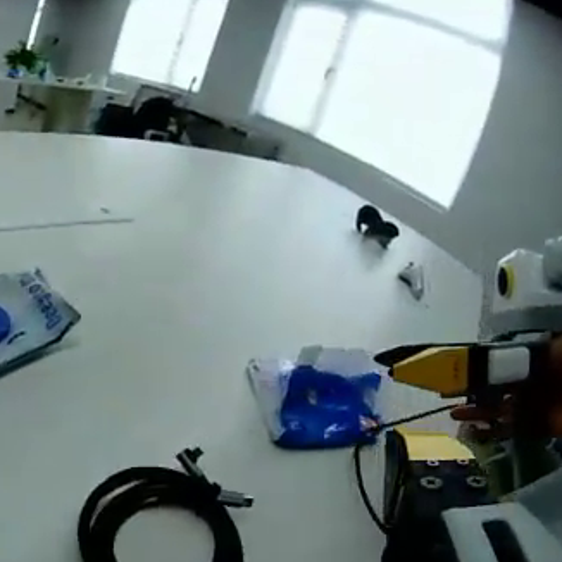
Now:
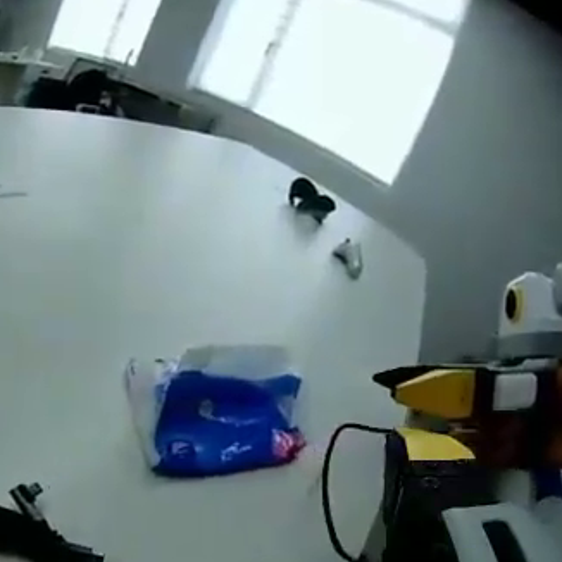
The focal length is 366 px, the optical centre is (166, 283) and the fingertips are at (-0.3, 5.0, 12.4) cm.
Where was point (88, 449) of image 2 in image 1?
[227, 425]
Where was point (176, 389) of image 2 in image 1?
[295, 379]
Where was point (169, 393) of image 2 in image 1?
[291, 382]
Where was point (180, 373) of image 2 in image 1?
[297, 366]
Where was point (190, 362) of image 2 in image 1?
[304, 359]
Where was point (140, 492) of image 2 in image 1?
[268, 458]
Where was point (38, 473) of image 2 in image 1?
[193, 441]
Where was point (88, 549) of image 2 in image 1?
[240, 494]
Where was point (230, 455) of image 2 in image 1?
[330, 433]
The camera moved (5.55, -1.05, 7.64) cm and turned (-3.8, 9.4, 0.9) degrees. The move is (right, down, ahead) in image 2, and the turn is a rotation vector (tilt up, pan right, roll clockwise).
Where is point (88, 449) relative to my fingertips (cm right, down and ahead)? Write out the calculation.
Same point in image 1: (227, 425)
Lens distortion: too large to triangulate
Depth ≈ 22.1 cm
Right of the camera ≈ -5.2 cm
Down from the camera ≈ 10.9 cm
Offset = (right, down, depth) - fingertips = (-5.2, 10.9, 22.1) - (-0.3, 5.0, 12.4) = (-4.9, 5.9, 9.7) cm
Between the fingers? no
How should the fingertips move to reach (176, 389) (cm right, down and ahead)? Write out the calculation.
Same point in image 1: (295, 379)
Lens distortion: too large to triangulate
Depth ≈ 24.0 cm
Right of the camera ≈ 0.7 cm
Down from the camera ≈ 7.1 cm
Offset = (right, down, depth) - fingertips = (0.7, 7.1, 24.0) - (-0.3, 5.0, 12.4) = (1.0, 2.1, 11.6) cm
Between the fingers? no
